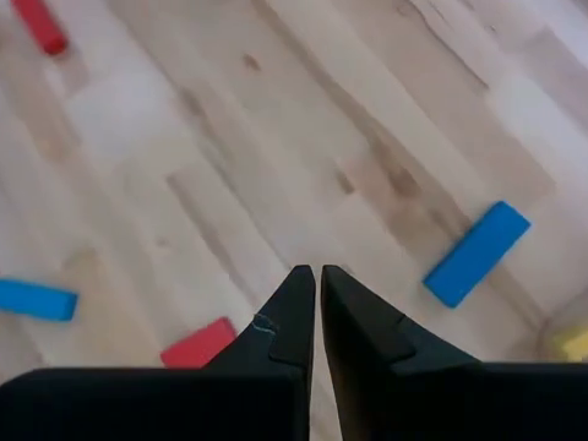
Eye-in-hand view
How wide is the small rectangular blue block located at (474,256), for grasping purposes? Use a full sentence.
In reality, the small rectangular blue block located at (474,256) is 3.1 centimetres wide.

How long is the small rectangular blue block located at (474,256) in reality? Use a full sentence.
The physical length of the small rectangular blue block located at (474,256) comes to roughly 9.0 centimetres.

Tell me the distance from the camera to the red block located at (196,349). Use a full sentence.
The red block located at (196,349) sits 32.1 centimetres from the camera.

